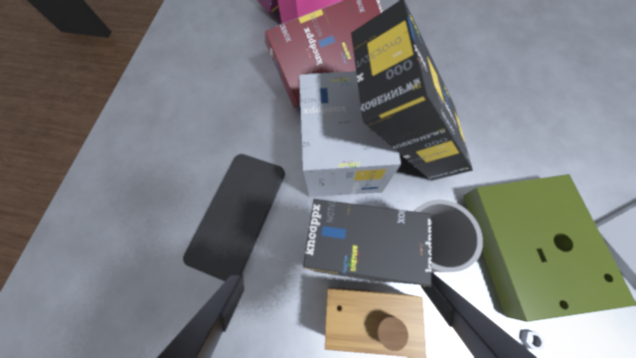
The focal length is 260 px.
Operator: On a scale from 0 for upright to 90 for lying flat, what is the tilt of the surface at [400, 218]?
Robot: approximately 90°
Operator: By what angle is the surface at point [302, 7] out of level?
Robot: approximately 89°
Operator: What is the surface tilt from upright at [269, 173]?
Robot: approximately 90°
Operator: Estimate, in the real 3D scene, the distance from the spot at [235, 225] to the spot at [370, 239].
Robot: approximately 8.4 in
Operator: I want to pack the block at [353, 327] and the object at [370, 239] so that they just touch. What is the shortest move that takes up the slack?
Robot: approximately 0.4 in
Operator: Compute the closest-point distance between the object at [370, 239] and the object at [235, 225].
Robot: approximately 2.8 in
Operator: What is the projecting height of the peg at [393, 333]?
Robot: approximately 0.7 in
